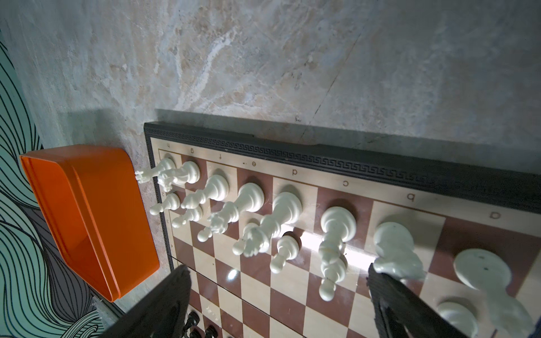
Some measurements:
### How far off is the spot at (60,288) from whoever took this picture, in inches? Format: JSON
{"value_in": 20.6}

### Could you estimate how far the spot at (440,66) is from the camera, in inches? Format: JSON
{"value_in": 3.5}

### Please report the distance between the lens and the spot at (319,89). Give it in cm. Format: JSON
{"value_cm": 11.5}

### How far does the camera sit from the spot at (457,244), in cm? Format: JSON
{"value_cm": 9.1}

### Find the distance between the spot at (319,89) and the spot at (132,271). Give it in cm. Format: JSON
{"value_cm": 31.6}

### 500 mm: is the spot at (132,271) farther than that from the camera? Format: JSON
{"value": false}

